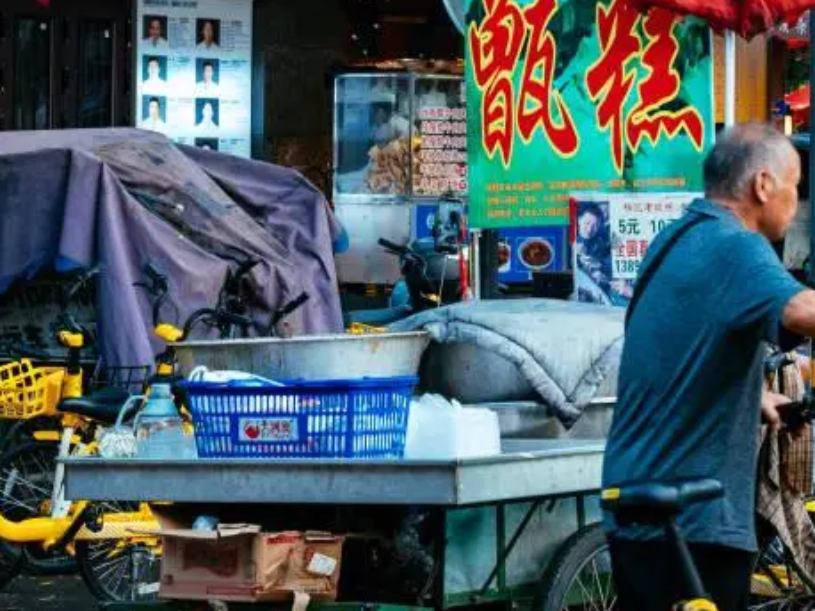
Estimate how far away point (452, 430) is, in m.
6.289
